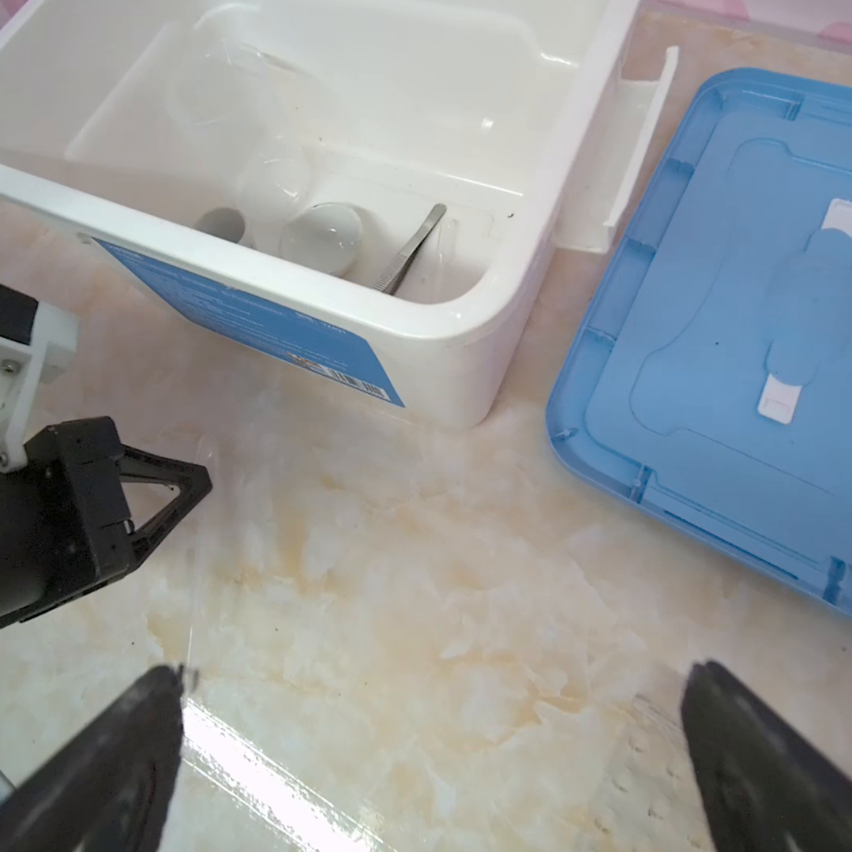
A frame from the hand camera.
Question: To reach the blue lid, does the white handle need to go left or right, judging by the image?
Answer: right

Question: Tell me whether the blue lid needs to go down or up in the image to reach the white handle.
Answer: up

